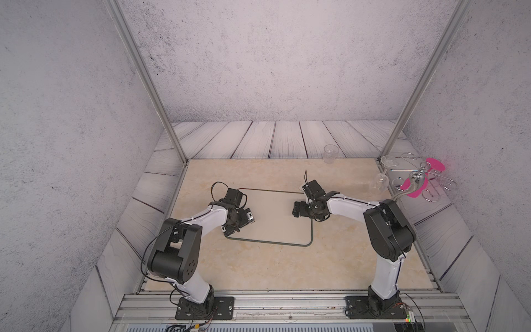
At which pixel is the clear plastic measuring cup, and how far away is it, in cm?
(331, 150), 122.1 cm
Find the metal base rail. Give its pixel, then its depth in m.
(423, 306), 0.757 m
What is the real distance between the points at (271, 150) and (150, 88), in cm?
65.9
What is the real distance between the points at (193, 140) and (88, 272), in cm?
73.9
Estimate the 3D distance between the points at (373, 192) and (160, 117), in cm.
106.6
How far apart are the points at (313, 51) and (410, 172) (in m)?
0.611
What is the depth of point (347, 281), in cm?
81.2
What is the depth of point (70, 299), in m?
0.570
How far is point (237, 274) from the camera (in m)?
0.830
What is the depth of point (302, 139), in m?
1.170
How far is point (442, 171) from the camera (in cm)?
81.6
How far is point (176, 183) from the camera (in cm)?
119.1
